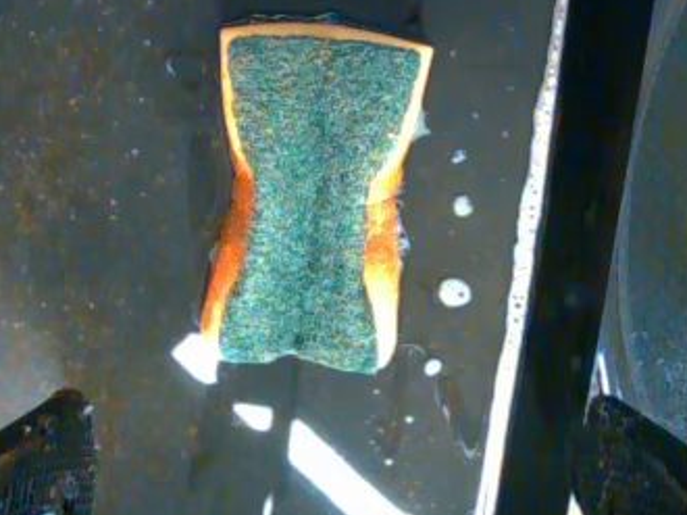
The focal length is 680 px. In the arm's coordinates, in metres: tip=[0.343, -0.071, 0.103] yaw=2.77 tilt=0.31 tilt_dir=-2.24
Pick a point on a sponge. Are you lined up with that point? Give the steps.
Sponge: pixel (323, 82)
Spot straight below the gripper: (303, 271)
Gap right in the picture ≈ 0.005 m
Gap up in the picture ≈ 0.048 m
Picture right, in the arm's axes = (cos(yaw), sin(yaw)) = (cos(2.77), sin(2.77)) = (-0.932, 0.363)
Picture up, in the arm's axes = (-sin(yaw), cos(yaw)) = (-0.363, -0.932)
Move = gap right · picture right + gap up · picture up = 0.005 · (-0.932, 0.363) + 0.048 · (-0.363, -0.932) = (-0.022, -0.043) m
Target = tip + move = (0.343, -0.071) + (-0.022, -0.043) = (0.321, -0.114) m
Distance to move = √((-0.022)² + (-0.043)²) = 0.048 m
Lined up (within 0.02 m)? 0.048 ≥ 0.02, so no
